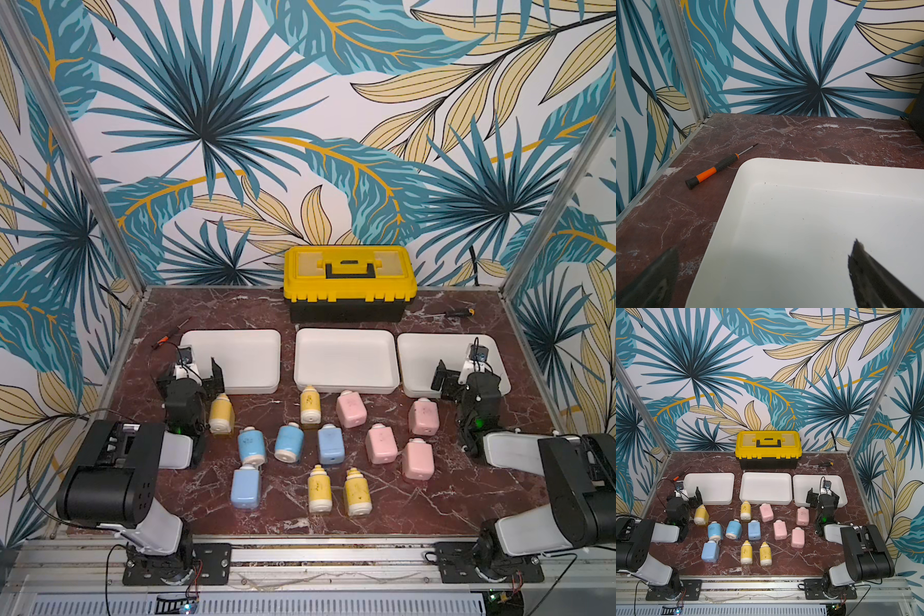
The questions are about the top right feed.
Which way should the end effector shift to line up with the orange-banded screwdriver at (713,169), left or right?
Left
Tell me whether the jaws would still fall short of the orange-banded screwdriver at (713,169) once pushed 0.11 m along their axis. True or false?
True
